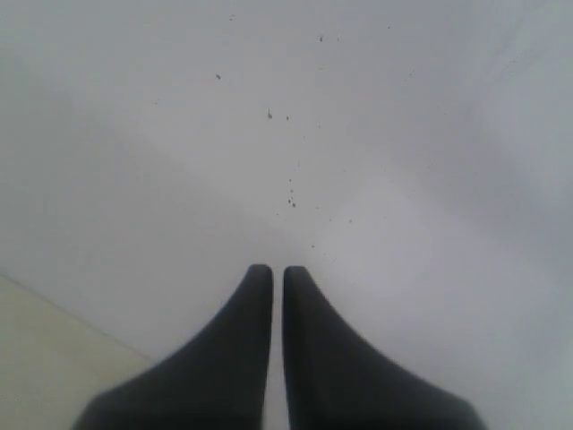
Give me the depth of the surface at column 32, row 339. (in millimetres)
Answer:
540 mm
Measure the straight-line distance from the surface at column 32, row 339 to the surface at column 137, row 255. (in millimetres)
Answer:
159 mm
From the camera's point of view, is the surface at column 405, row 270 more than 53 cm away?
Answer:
Yes
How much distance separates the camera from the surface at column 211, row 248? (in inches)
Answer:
25.3 in
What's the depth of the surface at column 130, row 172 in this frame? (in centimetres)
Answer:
61.6 cm
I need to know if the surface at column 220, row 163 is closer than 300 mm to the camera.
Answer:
No
